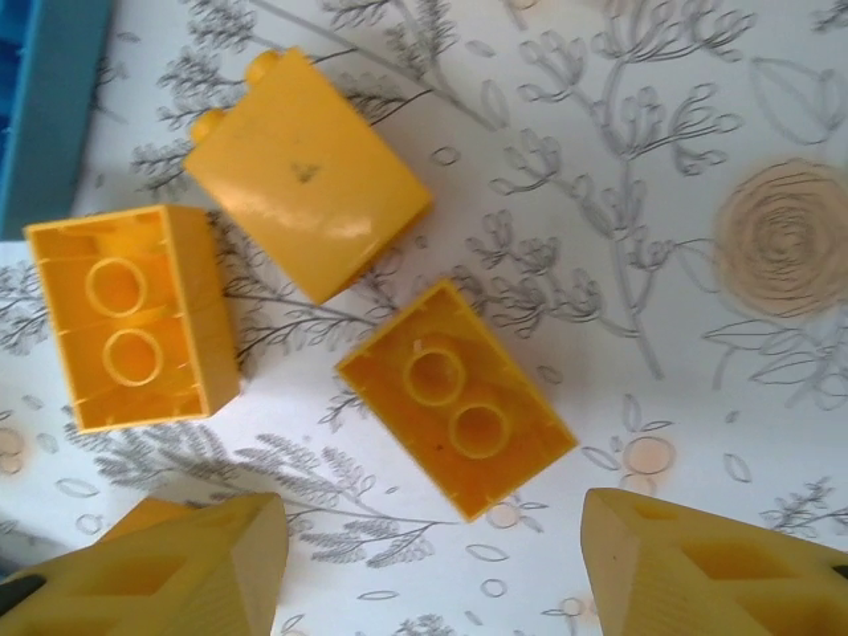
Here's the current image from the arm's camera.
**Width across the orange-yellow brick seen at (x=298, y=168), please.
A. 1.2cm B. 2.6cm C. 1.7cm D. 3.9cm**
D.

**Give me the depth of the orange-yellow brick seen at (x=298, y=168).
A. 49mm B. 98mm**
B.

